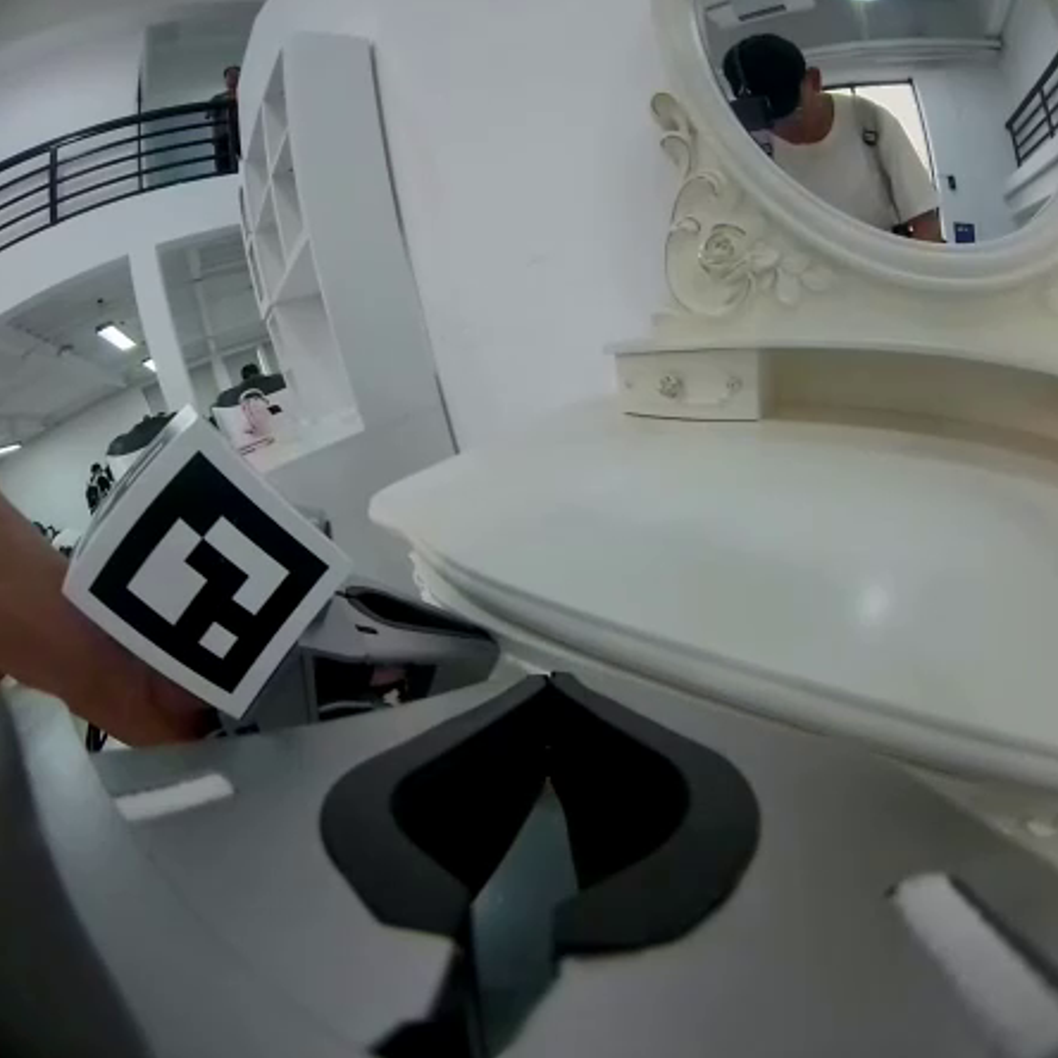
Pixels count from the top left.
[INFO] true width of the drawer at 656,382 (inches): 2.8
